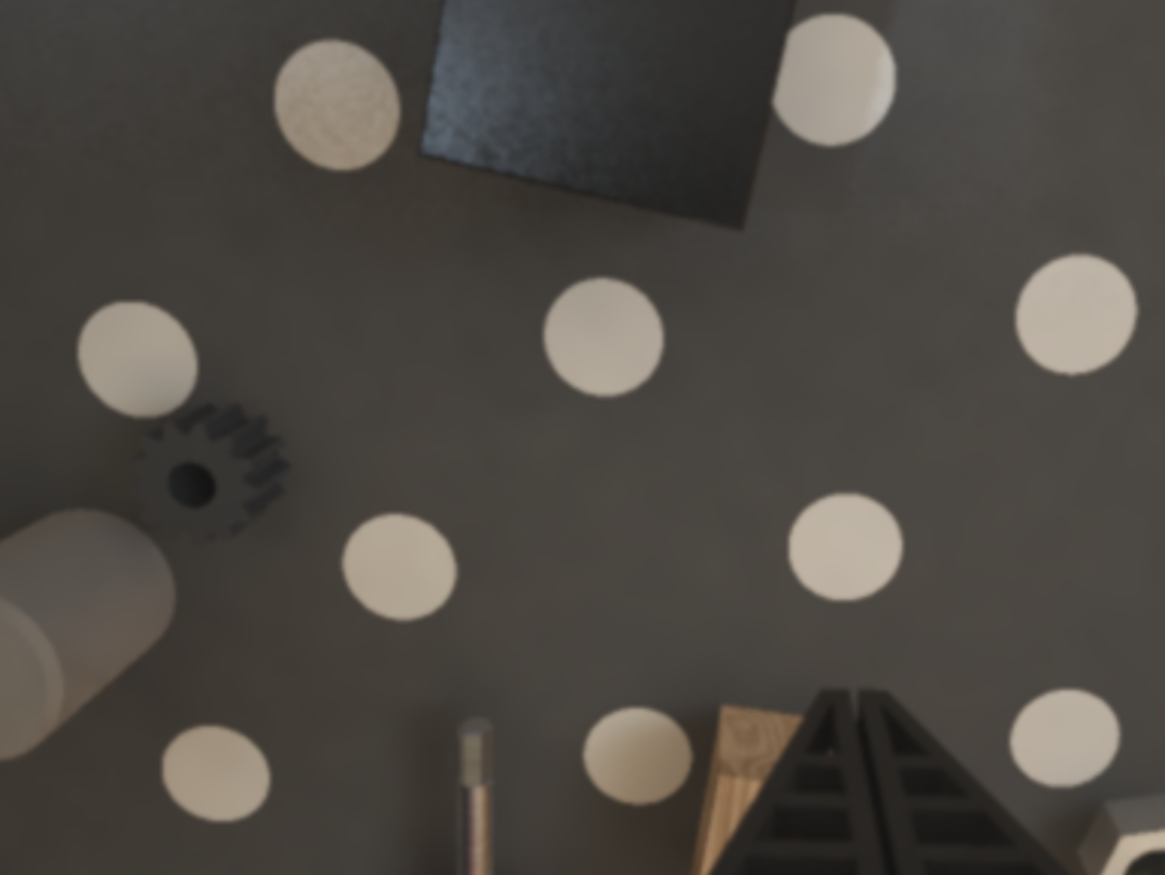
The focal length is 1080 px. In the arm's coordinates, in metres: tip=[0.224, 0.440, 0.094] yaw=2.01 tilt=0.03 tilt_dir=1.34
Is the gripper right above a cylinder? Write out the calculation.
Cylinder: pixel (19, 634)
Where the gripper would land: (818, 524)
Error right in the image ~ -0.113 m
Error up in the image ~ -0.005 m
Image right, in the arm's axes = (cos(yaw), sin(yaw)) = (cos(2.01), sin(2.01)) = (-0.425, 0.905)
Image up, in the arm's axes = (-sin(yaw), cos(yaw)) = (-0.905, -0.425)
Move = error right * image right + error up * image up = -0.113 * (-0.425, 0.905) + (-0.005) * (-0.905, -0.425) = (0.053, -0.100) m
Target = tip + move = (0.224, 0.440) + (0.053, -0.100) = (0.277, 0.340) m
Length of the move = sqrt(0.053**2 + (-0.100)**2) = 0.113 m
Lined up (within 0.02 m)? 0.113 >= 0.02, so no
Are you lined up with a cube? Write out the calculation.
Cube: pixel (618, 25)
Where the gripper would land: (818, 524)
Error right in the image ~ -0.027 m
Error up in the image ~ 0.076 m
Image right, in the arm's axes = (cos(yaw), sin(yaw)) = (cos(2.01), sin(2.01)) = (-0.425, 0.905)
Image up, in the arm's axes = (-sin(yaw), cos(yaw)) = (-0.905, -0.425)
Move = error right * image right + error up * image up = -0.027 * (-0.425, 0.905) + 0.076 * (-0.905, -0.425) = (-0.057, -0.057) m
Target = tip + move = (0.224, 0.440) + (-0.057, -0.057) = (0.167, 0.383) m
Length of the move = sqrt((-0.057)**2 + (-0.057)**2) = 0.081 m
Lined up (within 0.02 m)? 0.081 >= 0.02, so no
